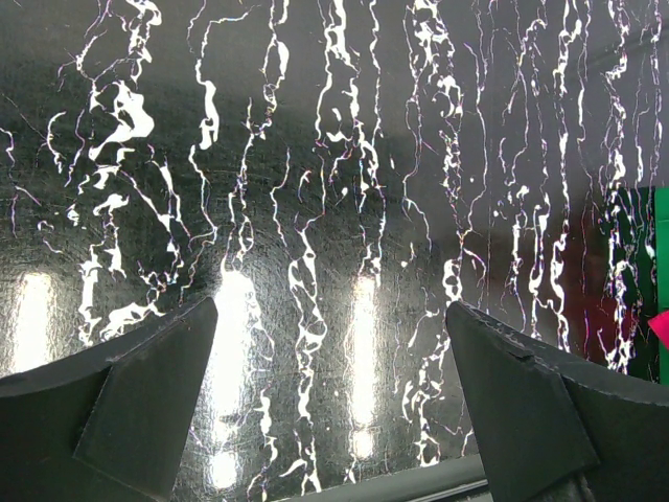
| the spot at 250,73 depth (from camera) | 32.1 centimetres. |
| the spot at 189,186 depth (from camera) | 29.8 centimetres. |
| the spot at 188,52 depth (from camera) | 30.0 centimetres. |
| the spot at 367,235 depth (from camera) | 36.8 centimetres. |
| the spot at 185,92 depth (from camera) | 29.8 centimetres. |
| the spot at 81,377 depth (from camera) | 7.4 centimetres. |
